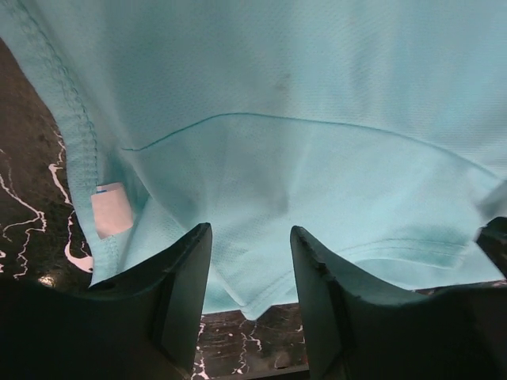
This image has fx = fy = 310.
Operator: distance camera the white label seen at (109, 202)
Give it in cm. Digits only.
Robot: 12.9
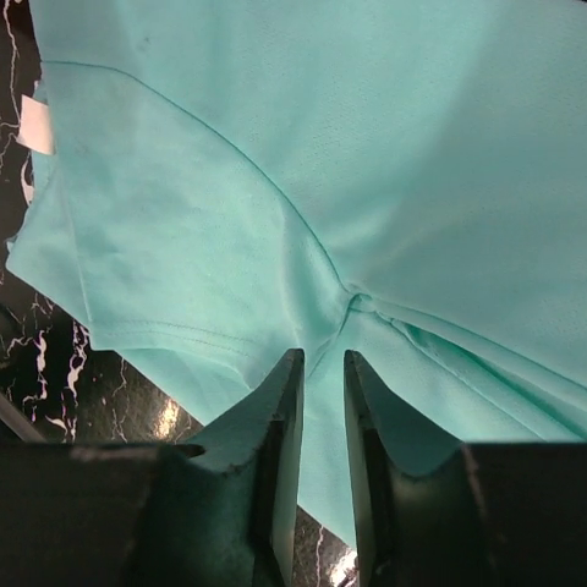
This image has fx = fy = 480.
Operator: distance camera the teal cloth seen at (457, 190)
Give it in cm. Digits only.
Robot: 15.2
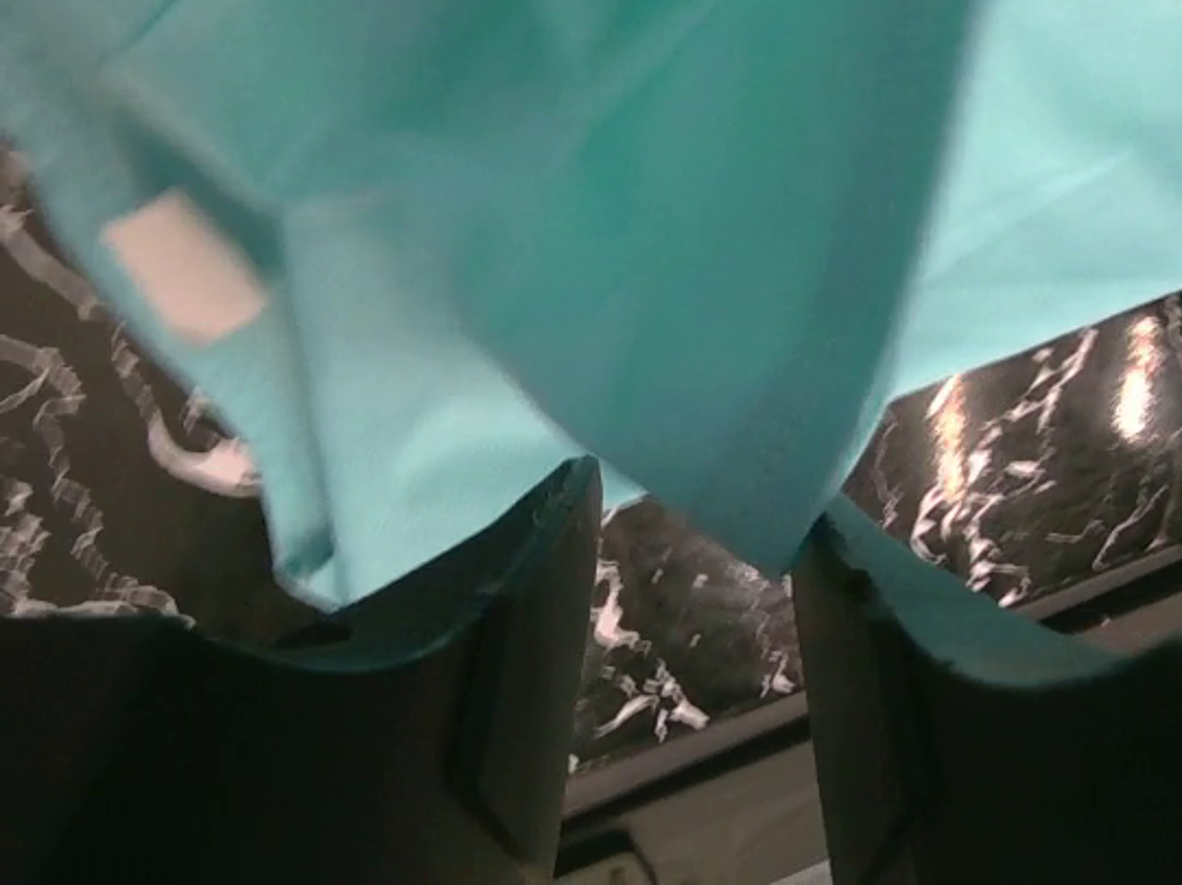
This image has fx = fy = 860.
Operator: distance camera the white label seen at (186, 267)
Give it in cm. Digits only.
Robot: 14.0
